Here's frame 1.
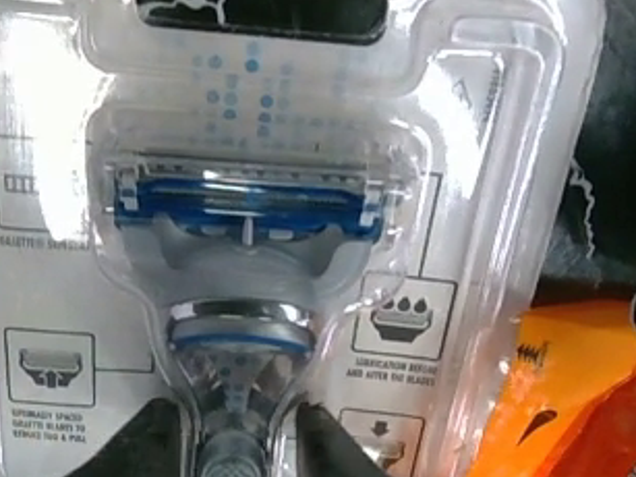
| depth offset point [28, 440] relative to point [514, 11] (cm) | 2.7 |
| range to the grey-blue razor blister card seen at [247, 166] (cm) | 12.3 |
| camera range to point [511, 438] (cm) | 13.9 |
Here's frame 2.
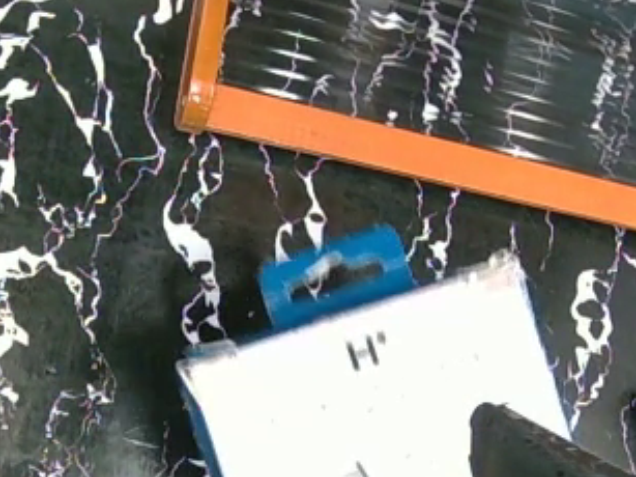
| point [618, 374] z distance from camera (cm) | 44.0 |
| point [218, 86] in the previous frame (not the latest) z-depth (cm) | 12.5 |
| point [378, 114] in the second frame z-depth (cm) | 41.2 |
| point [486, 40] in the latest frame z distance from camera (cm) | 43.8 |
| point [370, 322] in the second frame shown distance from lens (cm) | 25.9 |
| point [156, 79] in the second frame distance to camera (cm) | 38.0 |
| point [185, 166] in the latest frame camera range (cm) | 37.9 |
